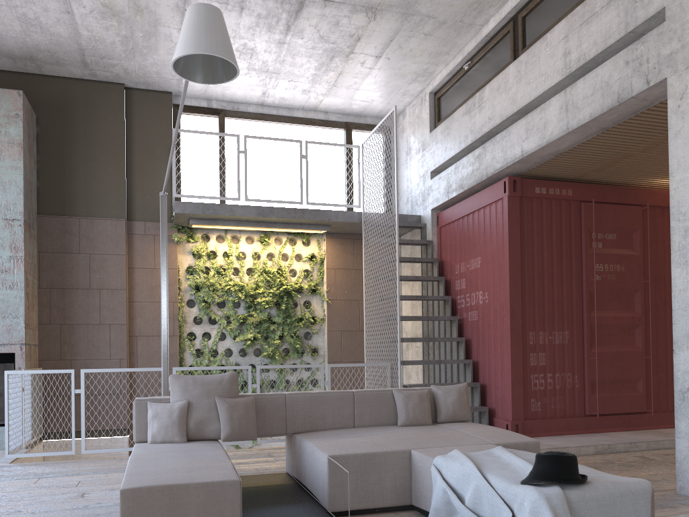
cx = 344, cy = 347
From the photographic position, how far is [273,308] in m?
9.41

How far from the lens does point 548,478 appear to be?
2.86 metres

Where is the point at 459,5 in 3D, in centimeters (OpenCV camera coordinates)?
(132, -394, 681)

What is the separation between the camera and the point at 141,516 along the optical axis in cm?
321

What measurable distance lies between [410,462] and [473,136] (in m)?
4.98

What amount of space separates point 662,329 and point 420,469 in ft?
17.0

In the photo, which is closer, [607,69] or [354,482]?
[354,482]

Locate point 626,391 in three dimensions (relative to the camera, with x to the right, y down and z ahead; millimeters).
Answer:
(3542, 553, 7422)

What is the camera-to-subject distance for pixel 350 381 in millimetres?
9578

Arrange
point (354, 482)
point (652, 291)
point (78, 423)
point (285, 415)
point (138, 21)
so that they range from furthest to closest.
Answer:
point (78, 423) > point (652, 291) > point (138, 21) > point (285, 415) > point (354, 482)

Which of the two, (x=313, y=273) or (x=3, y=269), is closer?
(x=3, y=269)

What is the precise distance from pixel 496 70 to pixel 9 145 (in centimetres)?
612

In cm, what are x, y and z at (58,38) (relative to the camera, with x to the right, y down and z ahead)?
(-357, -386, 737)

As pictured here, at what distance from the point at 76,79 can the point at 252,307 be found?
160 inches

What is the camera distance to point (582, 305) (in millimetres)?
7292

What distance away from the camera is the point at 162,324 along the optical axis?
5.70 meters

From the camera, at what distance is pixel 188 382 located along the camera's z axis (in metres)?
4.74

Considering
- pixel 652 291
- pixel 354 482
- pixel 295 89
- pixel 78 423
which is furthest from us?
pixel 295 89

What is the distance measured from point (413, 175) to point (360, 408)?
17.4ft

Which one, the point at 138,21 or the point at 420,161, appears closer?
the point at 138,21

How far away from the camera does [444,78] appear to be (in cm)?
833

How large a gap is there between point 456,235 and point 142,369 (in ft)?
14.9

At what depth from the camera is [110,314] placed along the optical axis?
27.8 feet
